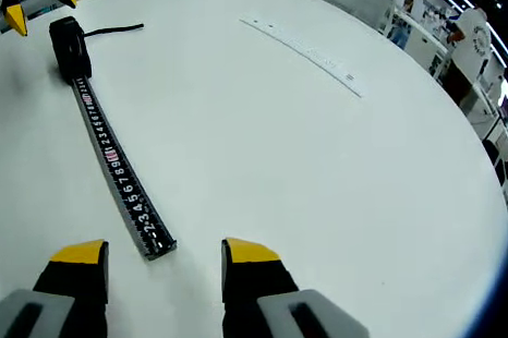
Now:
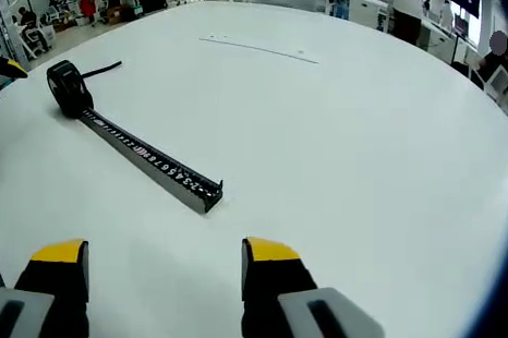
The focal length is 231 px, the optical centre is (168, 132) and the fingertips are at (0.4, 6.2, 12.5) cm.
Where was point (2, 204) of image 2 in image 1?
out of view
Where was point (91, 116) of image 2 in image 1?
[82, 87]
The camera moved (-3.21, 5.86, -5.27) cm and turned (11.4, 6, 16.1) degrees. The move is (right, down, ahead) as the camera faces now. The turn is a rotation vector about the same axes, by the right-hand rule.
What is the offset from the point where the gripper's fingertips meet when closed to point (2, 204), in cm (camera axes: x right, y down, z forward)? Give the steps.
In image 1: out of view, so can't triangulate
Depth by eye: about 23.4 cm
Right of the camera: about -21.6 cm
Down from the camera: about 9.4 cm
Offset = (right, down, depth) - fingertips = (-21.6, 9.4, 23.4) - (0.4, 6.2, 12.5) = (-22.0, 3.2, 10.9) cm
Would the fingertips close on that exact spot? no
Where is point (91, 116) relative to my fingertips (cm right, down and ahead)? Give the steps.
In image 1: (82, 87)
Lens distortion: small
With the camera's turn undone = (82, 87) rotated by (-11.4, -6, -16.1) degrees = (51, 162)
Parallax in y = 162 - 116 = 46 px
Pixels from centre = 162 - 132 = 30 px
Depth = (focal length * move down - pixels from centre * move ahead) / parallax = (231 * 5.86 - 30 * (-5.27)) / 46 = (1353.66 - (-158.1)) / 46 = 1511.76 / 46 = 32.9 cm
Right of the camera: about -11.4 cm
Down from the camera: about -2.4 cm
Offset = (right, down, depth) - fingertips = (-11.4, -2.4, 32.9) - (0.4, 6.2, 12.5) = (-11.8, -8.6, 20.4) cm
Would the fingertips close on that exact spot? no
